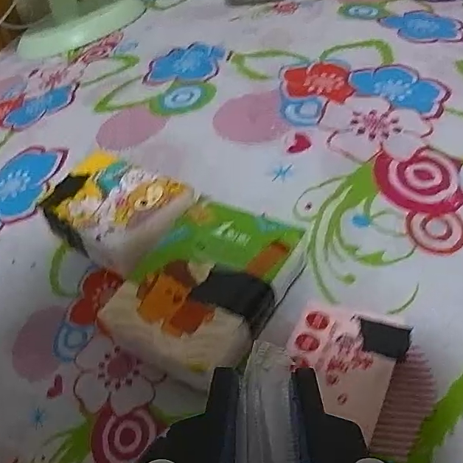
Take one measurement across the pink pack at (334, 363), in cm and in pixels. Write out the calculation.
Physical span ≈ 3.9 cm
Edges: (287, 344), (389, 385)
Apparent span = √((389 - 287)² + (385 - 344)²) = 110 px
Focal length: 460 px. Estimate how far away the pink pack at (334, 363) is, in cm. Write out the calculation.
Depth = focal length · physical span / apparent span = 460 · 3.9 / 110 = 16.3 cm
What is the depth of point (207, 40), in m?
0.382
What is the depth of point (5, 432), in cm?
15.8
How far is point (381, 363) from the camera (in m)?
0.153
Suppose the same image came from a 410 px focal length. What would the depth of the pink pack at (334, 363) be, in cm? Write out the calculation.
Depth = focal length · physical span / apparent span = 410 · 3.9 / 110 = 14.5 cm
